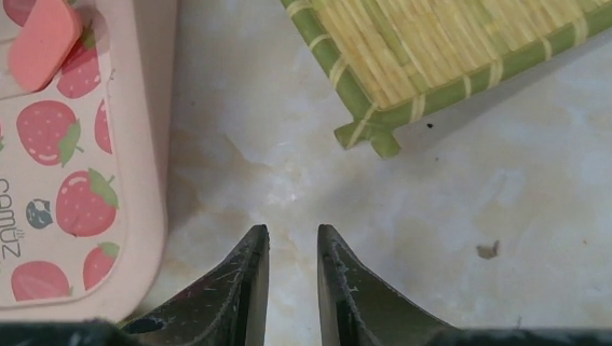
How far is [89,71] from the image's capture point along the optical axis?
0.501 feet

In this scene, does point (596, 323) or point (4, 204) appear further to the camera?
point (596, 323)

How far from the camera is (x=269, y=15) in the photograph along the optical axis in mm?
199

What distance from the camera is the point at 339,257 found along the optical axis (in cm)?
11.3

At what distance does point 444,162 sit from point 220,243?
10.1 cm

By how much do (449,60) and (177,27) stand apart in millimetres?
117

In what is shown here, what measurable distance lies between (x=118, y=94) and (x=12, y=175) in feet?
0.16

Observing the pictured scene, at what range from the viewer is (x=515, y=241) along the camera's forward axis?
185mm

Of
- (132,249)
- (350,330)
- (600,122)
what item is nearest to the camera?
(350,330)

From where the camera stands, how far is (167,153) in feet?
0.65

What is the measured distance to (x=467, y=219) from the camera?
18.8 centimetres

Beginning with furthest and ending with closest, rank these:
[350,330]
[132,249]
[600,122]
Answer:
[600,122], [132,249], [350,330]

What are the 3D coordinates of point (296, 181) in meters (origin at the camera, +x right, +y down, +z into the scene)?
(-0.004, 0.004, 0.199)

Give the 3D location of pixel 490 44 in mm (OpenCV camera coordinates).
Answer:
(69, -48, 174)

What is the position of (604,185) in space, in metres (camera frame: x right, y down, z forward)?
(0.116, 0.005, 0.179)

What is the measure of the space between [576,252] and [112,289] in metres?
0.17

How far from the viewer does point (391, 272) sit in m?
0.19

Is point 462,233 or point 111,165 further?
point 462,233

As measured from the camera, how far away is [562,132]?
0.18m

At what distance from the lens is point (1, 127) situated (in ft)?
0.53

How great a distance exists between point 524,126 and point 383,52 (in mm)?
63
